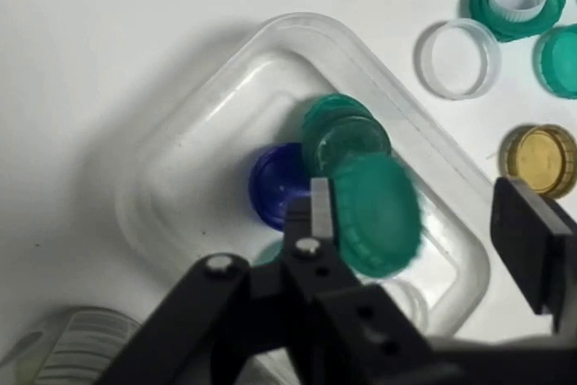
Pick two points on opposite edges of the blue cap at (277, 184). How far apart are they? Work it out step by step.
Actual span ≈ 3.2 cm
Endpoints: (256, 212), (301, 153)
Apparent span = √((301 - 256)² + (212 - 153)²) = 74 px
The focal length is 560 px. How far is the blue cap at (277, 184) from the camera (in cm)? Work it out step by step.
Distance from the camera = focal length × actual span / apparent span = 560 × 3.2 / 74 = 24.2 cm
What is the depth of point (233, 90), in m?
0.257
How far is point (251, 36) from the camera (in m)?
0.259
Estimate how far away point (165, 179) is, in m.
0.249
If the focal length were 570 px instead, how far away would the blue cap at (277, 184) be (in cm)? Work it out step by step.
Distance from the camera = focal length × actual span / apparent span = 570 × 3.2 / 74 = 24.6 cm
